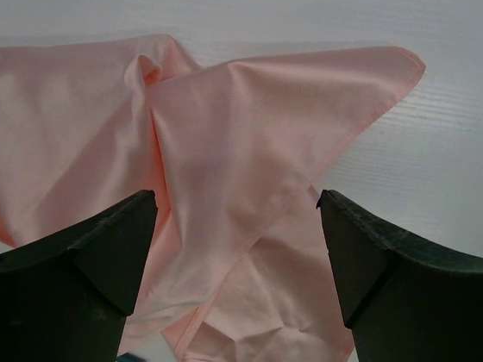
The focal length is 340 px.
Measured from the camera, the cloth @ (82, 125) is 0.210 m away.
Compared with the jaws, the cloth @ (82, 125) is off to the left.
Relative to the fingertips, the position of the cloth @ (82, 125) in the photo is higher.
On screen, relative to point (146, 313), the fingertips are higher.
